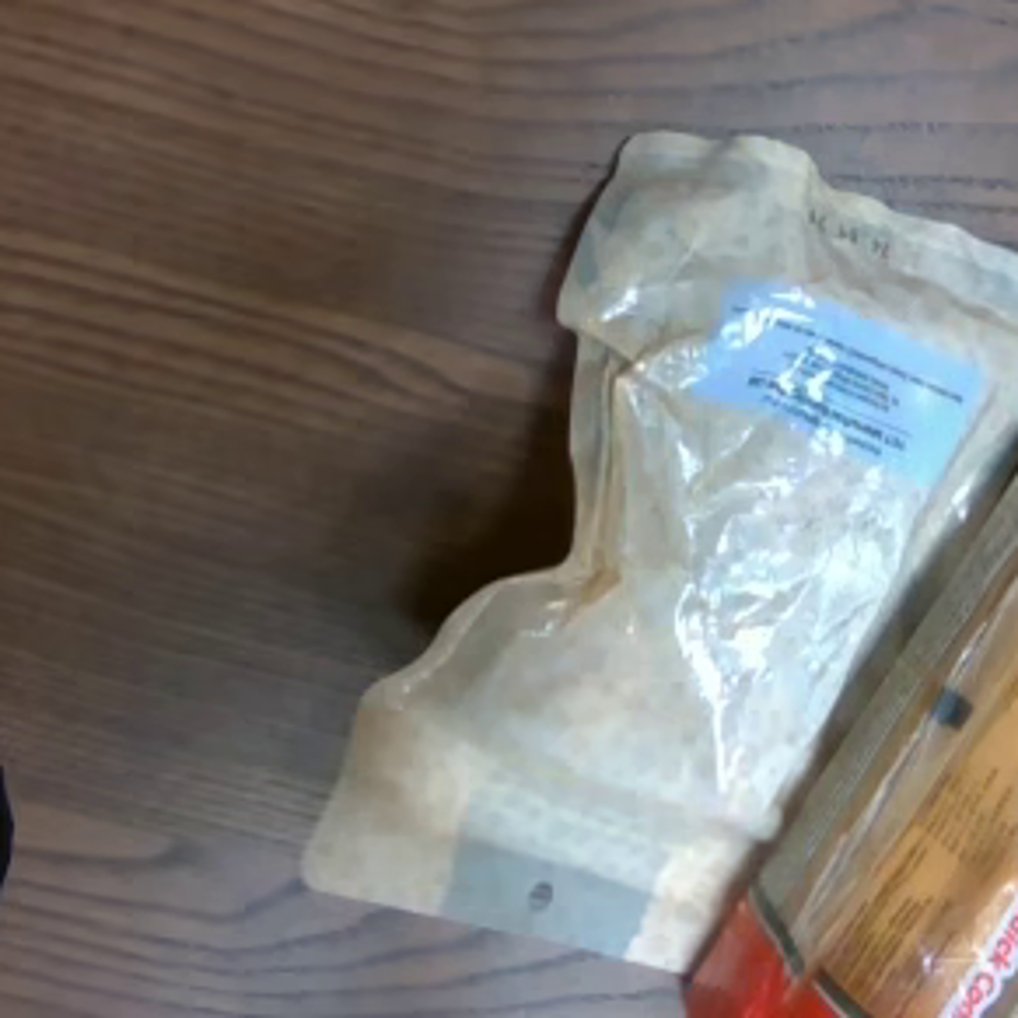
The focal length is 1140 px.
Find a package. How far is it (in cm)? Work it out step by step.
Position in the image: (827, 348)
Edges: (533, 931), (876, 203)
Apparent span = √((876 - 533)² + (931 - 203)²) = 805 px
True span ≈ 21.7 cm
Distance = focal length × true span / apparent span = 1140 × 21.7 / 805 = 30.7 cm
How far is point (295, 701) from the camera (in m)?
0.329
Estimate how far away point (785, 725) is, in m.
0.305
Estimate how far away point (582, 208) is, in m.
0.315
